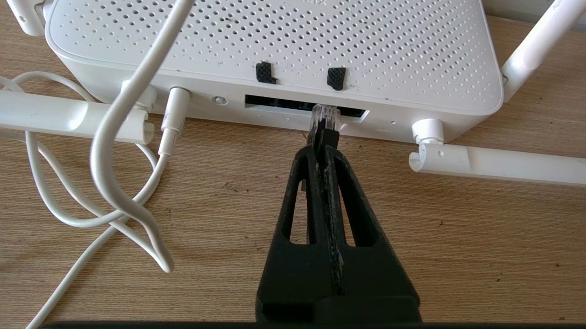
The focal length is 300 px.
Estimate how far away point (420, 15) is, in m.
0.147
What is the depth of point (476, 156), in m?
0.137
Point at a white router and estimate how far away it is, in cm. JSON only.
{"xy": [387, 58], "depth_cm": 13.6}
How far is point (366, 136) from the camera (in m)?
0.161
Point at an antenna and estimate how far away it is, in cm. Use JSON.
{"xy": [538, 49], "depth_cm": 14.2}
